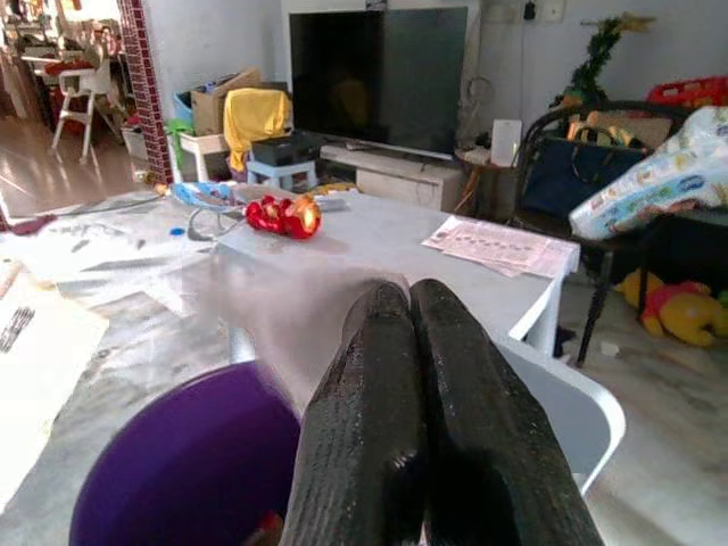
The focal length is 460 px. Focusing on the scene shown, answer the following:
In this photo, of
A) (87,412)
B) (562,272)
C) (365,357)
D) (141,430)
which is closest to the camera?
(365,357)

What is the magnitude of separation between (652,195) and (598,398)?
955mm

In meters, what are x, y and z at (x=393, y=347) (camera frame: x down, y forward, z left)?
(0.012, 0.067, -0.004)

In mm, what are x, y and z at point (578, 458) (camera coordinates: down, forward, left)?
(172, 414, -194)

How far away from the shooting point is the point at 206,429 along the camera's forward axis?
47.7 centimetres

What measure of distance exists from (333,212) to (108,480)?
3.127 ft

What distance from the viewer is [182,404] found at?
1.471 ft

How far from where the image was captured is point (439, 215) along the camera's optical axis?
123.8 cm

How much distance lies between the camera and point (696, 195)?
43.22 inches

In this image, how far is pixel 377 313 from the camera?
0.077 metres

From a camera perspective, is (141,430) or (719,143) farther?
(719,143)

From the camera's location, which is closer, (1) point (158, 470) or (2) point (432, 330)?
(2) point (432, 330)

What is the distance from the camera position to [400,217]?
48.35 inches

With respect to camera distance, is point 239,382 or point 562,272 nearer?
point 239,382

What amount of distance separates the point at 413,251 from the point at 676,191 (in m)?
0.669

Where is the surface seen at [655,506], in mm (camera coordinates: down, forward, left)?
(509, 981, -625)

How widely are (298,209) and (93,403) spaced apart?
2.625 feet

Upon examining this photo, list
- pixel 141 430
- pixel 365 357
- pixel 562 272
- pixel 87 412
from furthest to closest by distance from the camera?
pixel 87 412 > pixel 562 272 > pixel 141 430 > pixel 365 357

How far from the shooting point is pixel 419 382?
0.209ft

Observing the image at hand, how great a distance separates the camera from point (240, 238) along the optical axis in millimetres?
1104

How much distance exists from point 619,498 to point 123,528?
40.01 inches

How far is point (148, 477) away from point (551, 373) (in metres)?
0.380

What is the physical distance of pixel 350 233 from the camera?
1.129 metres
